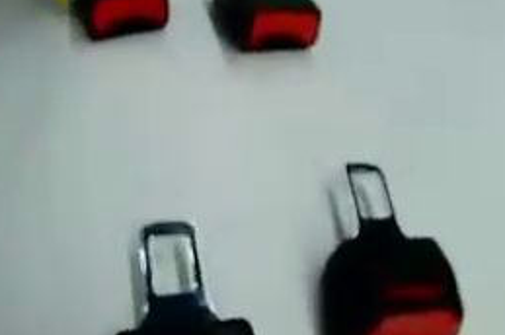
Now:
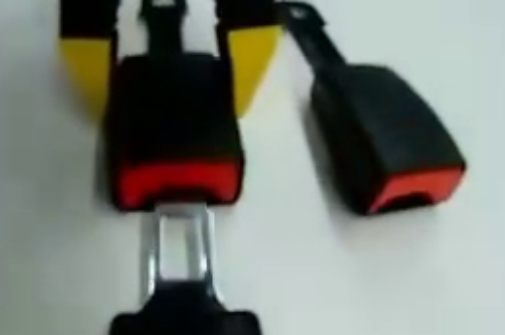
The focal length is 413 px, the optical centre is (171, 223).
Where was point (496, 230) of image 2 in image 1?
[364, 70]
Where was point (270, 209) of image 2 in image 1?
[179, 49]
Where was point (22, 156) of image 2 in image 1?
[12, 34]
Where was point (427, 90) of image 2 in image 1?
out of view
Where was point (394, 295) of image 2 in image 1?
[272, 94]
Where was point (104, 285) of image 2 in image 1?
[66, 89]
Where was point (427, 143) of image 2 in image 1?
out of view
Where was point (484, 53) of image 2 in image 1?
out of view
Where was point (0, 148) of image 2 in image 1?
out of view
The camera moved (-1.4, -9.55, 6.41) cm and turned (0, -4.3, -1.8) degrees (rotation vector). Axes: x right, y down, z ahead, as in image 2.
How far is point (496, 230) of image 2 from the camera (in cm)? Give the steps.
Same point in image 1: (364, 70)
Lens distortion: too large to triangulate
Depth ≈ 15.2 cm
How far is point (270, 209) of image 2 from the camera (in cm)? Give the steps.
Same point in image 1: (179, 49)
Lens distortion: too large to triangulate
Depth ≈ 16.0 cm
